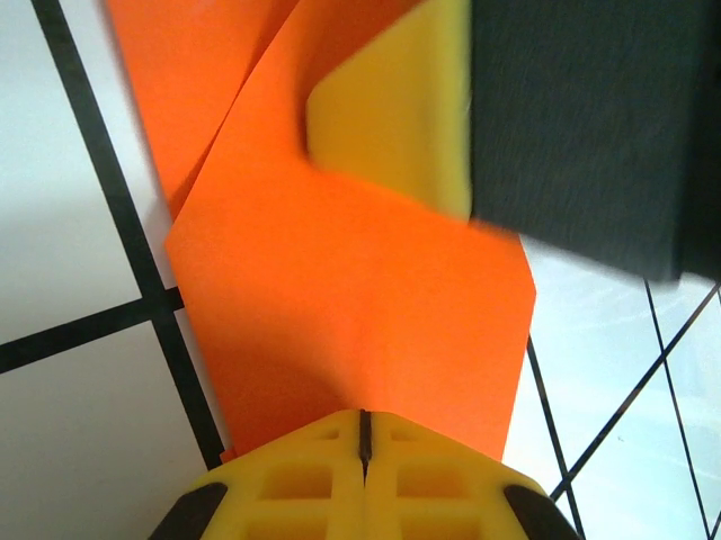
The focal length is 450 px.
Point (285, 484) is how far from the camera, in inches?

From where the picture was taken, point (285, 484) is about 3 in away.

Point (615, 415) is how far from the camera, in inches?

From where the picture was taken, point (615, 415) is about 7 in away.

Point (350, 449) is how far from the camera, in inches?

From where the picture was taken, point (350, 449) is about 3 in away.

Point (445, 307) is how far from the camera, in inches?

From where the picture was taken, point (445, 307) is about 5 in away.

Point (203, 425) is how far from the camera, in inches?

From where the picture was taken, point (203, 425) is about 3 in away.

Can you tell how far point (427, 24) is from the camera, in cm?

Seen from the camera, point (427, 24) lies at a depth of 7 cm.

